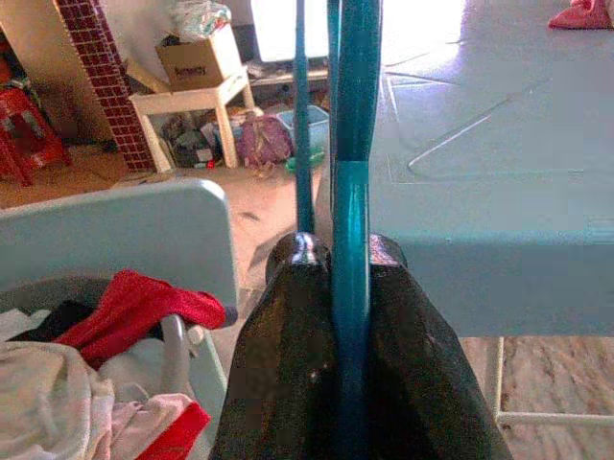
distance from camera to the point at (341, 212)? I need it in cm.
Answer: Approx. 7.1 centimetres
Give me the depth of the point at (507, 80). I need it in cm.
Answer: Approx. 23.9 centimetres
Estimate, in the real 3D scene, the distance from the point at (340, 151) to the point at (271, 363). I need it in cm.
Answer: Approx. 4.0 centimetres
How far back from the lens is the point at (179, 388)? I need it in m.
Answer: Approx. 0.272 metres
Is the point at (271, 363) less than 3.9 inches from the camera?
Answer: Yes
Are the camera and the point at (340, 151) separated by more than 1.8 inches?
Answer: Yes
